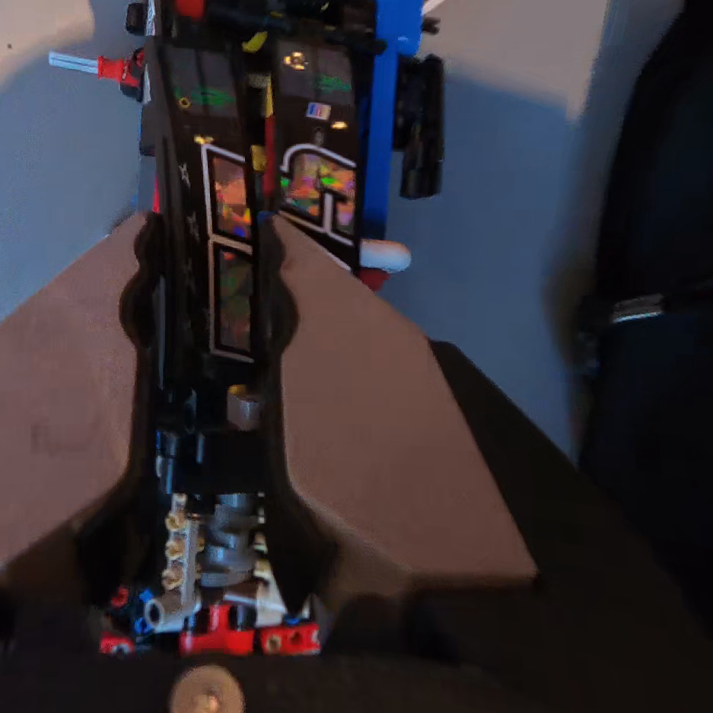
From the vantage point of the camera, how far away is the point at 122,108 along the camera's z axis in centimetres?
19.2

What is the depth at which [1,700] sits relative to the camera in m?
0.049

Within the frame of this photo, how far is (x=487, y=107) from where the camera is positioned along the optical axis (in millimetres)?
271

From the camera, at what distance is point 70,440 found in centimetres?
7.4

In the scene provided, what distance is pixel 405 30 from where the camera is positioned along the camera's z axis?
190mm

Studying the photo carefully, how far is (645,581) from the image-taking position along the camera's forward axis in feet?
0.246

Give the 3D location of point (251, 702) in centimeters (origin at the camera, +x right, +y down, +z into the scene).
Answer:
(-1.0, 2.8, 5.4)

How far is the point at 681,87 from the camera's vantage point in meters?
0.298

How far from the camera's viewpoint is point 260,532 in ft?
0.614

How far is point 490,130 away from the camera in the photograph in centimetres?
27.3
